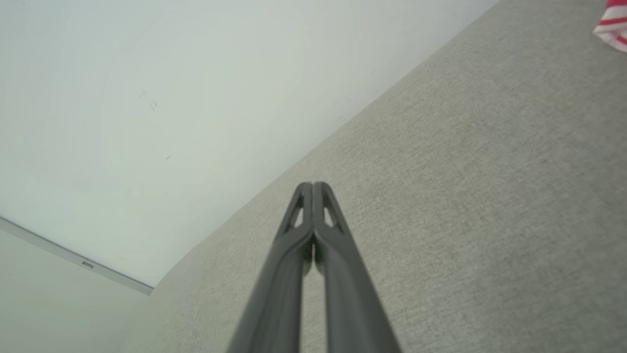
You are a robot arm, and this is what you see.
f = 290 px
Along the viewing direction, how far away is the spot at pixel (563, 130)? (Unit: millimetres) Number only.
173
What distance separates the spot at pixel (214, 245) from the camera? (Unit: millimetres) Number only.
531
Compared with the spot at pixel (542, 45), is the spot at pixel (567, 310) closer to the camera?
yes
quick q: the spot at pixel (572, 153) under 270 millimetres from the cam?
yes
camera to the spot at pixel (63, 269) distance pls
(Unit: millimetres) Number only.
906
Next, the distance between the spot at pixel (542, 45) and the spot at pixel (477, 337). (Unit: millimetres) Number only.
234
